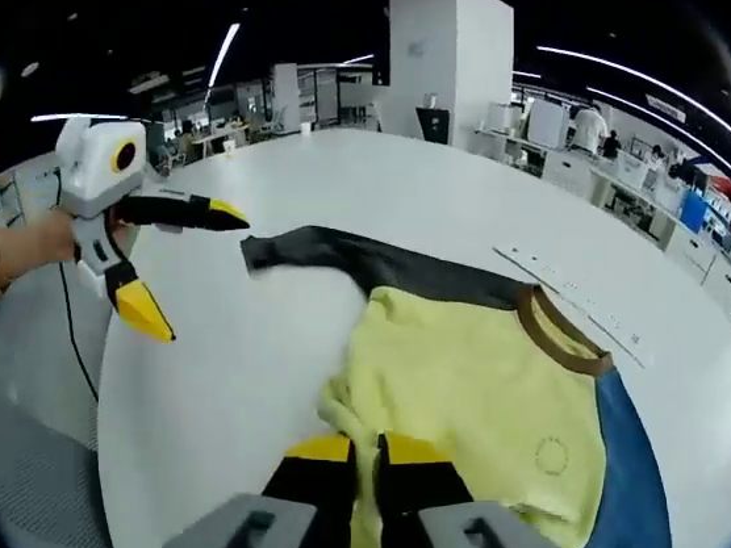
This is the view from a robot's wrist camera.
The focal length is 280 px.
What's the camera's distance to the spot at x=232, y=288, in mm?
327mm

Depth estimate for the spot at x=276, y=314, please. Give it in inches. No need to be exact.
11in

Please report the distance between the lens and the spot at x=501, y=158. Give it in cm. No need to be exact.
268cm

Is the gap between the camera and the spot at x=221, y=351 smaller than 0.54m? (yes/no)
Yes

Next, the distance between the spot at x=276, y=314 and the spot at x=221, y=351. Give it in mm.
73mm

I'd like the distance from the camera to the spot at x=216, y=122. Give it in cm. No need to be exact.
415cm

